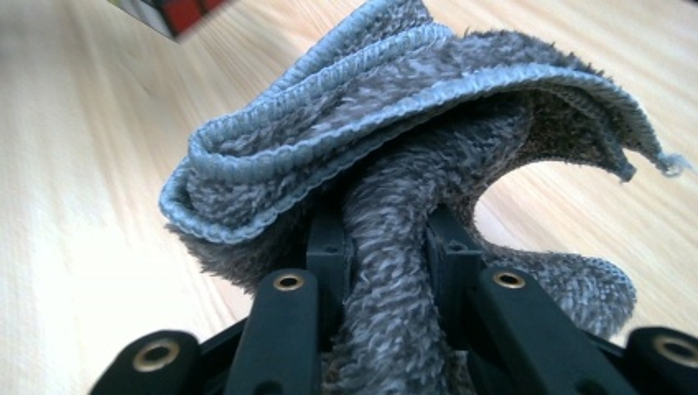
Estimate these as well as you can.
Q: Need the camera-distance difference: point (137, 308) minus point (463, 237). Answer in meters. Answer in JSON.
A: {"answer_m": 0.082}
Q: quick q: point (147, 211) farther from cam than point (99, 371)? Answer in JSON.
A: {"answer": true}
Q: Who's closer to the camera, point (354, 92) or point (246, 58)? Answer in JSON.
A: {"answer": "point (354, 92)"}
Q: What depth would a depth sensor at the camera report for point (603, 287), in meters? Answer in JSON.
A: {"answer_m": 0.093}
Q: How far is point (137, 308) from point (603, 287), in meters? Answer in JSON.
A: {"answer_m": 0.176}
